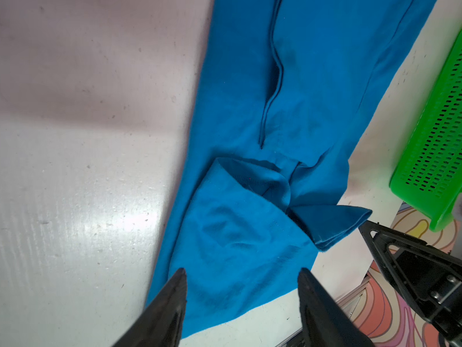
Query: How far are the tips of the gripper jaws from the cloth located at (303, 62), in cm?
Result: 15.8 cm
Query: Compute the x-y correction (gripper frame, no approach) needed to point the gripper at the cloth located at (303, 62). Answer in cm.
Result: 5.3 cm to the right, 9.0 cm up
